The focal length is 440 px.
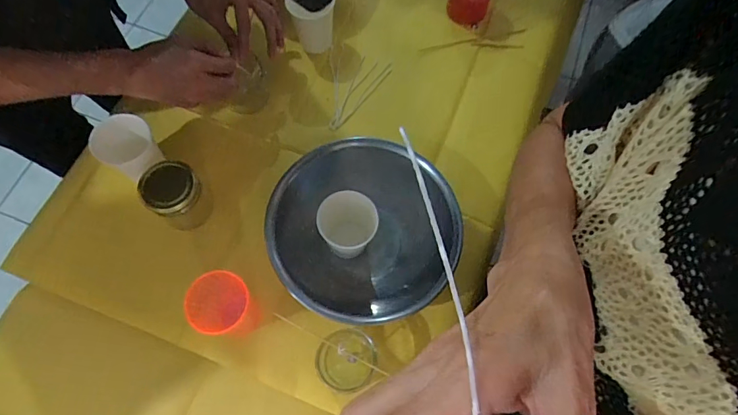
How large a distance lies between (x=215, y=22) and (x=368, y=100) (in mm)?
251

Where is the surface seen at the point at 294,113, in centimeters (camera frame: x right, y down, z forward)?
(-11.7, -14.8, 68.9)

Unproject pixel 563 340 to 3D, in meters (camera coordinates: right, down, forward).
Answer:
(0.082, 0.056, 0.185)

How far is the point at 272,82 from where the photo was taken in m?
0.66

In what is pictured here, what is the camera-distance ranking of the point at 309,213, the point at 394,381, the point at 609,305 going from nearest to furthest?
the point at 394,381 → the point at 609,305 → the point at 309,213

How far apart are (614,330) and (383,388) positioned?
0.20 m

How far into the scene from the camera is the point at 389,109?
0.72 meters

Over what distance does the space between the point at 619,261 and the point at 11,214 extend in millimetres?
1545

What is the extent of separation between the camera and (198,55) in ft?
1.70

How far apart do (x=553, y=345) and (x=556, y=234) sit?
7.7cm

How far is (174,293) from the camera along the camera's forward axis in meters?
0.57

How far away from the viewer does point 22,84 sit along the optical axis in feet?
1.60

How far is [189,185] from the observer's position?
0.55 meters

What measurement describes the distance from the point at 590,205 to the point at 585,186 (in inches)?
0.56

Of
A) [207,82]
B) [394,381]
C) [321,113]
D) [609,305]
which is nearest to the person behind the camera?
[394,381]

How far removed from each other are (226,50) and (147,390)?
467 mm

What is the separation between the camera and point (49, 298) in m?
0.59

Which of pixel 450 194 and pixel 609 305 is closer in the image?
pixel 609 305

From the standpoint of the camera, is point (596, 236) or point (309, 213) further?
point (309, 213)

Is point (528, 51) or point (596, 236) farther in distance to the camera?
point (528, 51)

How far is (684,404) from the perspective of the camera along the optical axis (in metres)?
0.23

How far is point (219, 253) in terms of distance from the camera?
590 mm

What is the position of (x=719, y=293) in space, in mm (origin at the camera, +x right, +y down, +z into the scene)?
(177, 43, 220)
